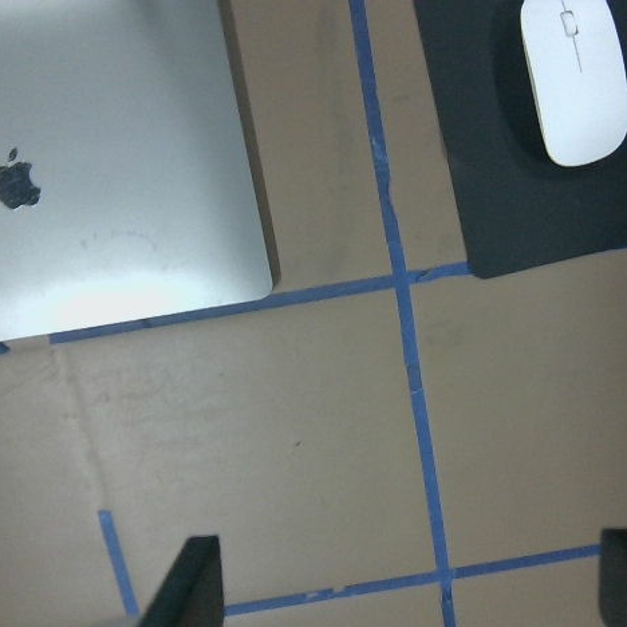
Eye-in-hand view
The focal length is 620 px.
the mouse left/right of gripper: Right
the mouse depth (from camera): 38.6cm
